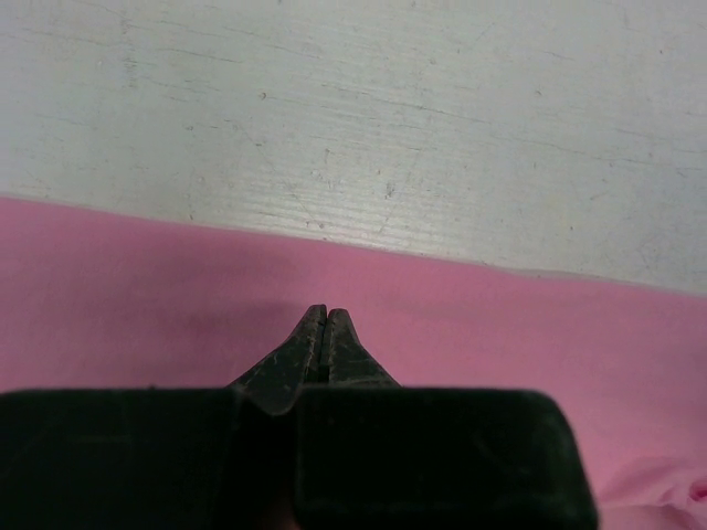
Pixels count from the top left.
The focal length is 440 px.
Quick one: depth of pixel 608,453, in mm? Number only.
226
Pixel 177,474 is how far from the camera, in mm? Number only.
31
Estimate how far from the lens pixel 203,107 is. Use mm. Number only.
184
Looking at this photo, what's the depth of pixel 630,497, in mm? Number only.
228
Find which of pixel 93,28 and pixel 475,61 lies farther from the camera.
pixel 475,61
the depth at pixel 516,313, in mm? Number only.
214
